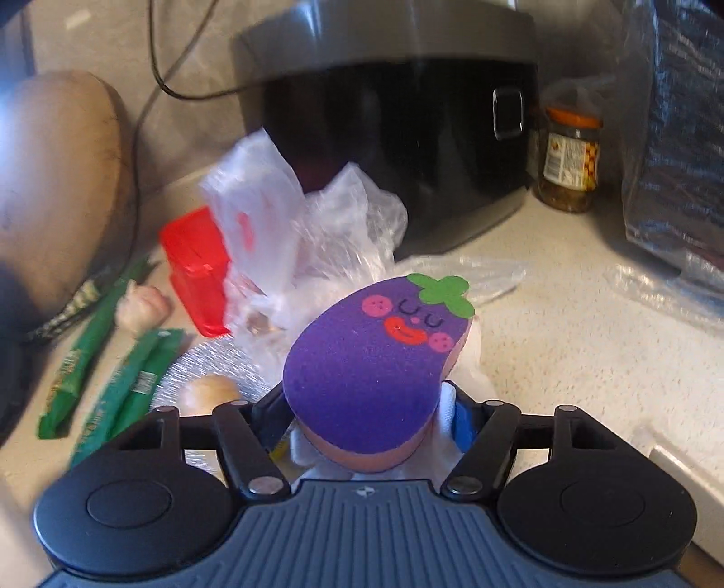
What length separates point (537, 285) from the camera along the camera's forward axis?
0.801 ft

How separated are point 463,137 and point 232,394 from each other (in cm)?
22.3

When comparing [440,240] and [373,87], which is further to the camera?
[440,240]

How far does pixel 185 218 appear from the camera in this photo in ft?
0.987

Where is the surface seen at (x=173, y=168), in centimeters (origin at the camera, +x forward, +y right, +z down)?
(42.4, -29.2, -21.4)

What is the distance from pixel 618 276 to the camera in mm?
235

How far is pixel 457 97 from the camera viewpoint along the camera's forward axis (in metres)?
0.194

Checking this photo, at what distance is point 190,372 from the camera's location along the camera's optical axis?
0.200m

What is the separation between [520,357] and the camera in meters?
0.196

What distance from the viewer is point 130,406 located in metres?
0.183

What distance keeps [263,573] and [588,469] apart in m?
0.063

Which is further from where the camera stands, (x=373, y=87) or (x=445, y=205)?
(x=445, y=205)

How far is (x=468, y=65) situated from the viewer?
182 millimetres

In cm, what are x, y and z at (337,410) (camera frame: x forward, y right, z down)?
(10.4, -0.9, 3.3)

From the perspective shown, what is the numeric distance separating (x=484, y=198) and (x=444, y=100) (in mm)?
94

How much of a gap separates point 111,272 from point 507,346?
1.392 feet

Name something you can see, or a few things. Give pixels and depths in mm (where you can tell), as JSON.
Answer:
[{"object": "purple eggplant-shaped sponge", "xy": [362, 362]}, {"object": "black bag", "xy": [679, 113]}, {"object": "crumpled clear plastic bag", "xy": [317, 235]}, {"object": "jar", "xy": [570, 163], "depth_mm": 288}, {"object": "black appliance", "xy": [407, 136], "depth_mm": 210}]

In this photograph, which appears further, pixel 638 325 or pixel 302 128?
pixel 302 128
